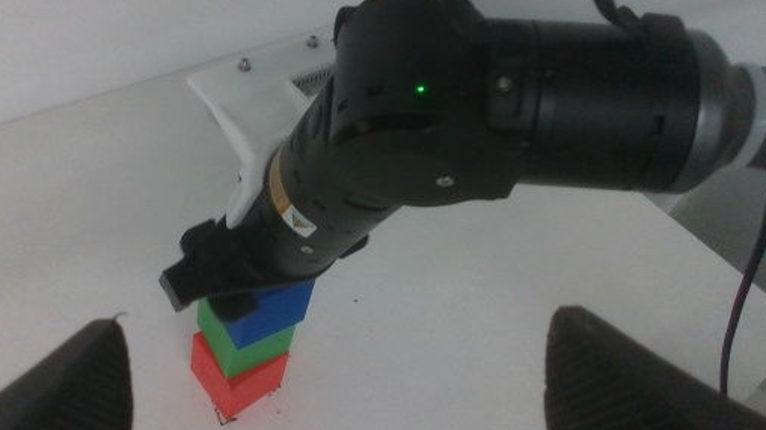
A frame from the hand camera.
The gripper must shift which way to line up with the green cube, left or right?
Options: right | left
left
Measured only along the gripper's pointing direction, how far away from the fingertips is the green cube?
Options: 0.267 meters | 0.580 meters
0.267 meters
